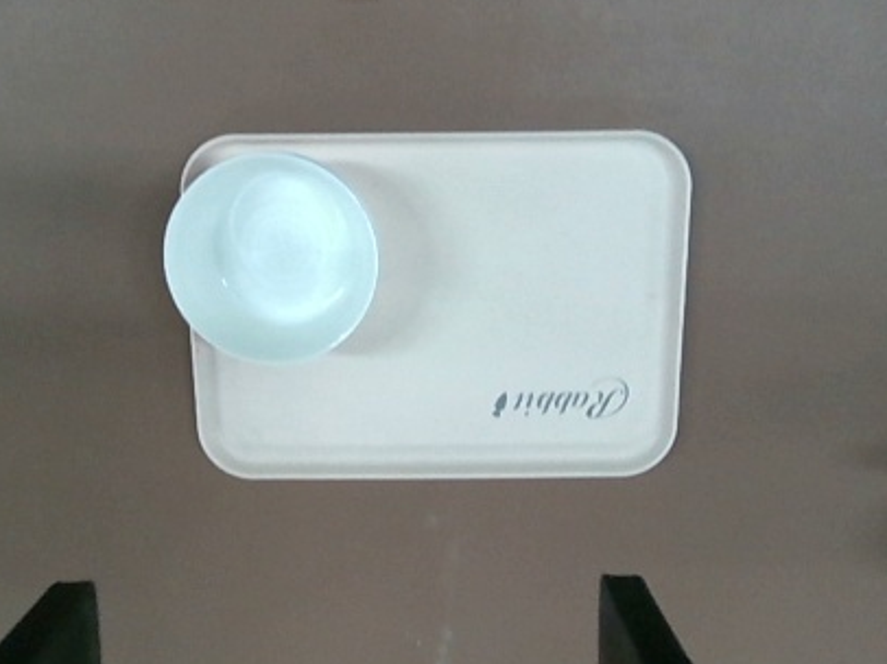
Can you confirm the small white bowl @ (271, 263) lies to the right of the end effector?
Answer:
No
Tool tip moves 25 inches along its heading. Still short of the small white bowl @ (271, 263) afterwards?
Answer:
No
